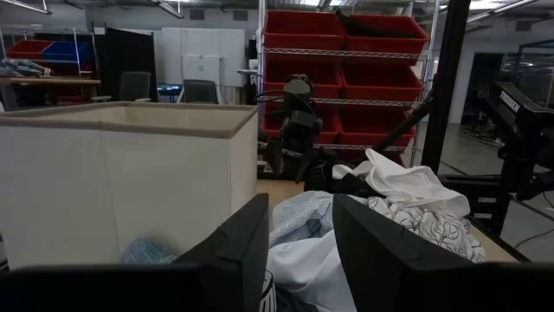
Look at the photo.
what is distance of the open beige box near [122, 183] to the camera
Seen from the camera, the open beige box near [122, 183] lies at a depth of 30.3 cm.

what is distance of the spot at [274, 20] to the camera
Seen from the camera, the spot at [274, 20] lies at a depth of 197.9 cm.

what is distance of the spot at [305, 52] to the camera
Seen from the camera, the spot at [305, 52] lies at a depth of 183.1 cm.

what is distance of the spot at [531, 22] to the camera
Seen from the camera, the spot at [531, 22] lies at a depth of 487.5 cm.

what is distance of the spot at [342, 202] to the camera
Seen from the camera, the spot at [342, 202] lies at a depth of 9.8 cm.

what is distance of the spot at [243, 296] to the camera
Seen from the camera, the spot at [243, 296] lies at a depth of 6.1 cm.

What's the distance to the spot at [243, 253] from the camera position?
The spot at [243, 253] is at a depth of 6.2 cm.

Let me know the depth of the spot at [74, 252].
From where the picture was taken, the spot at [74, 252] is about 33.5 cm away.

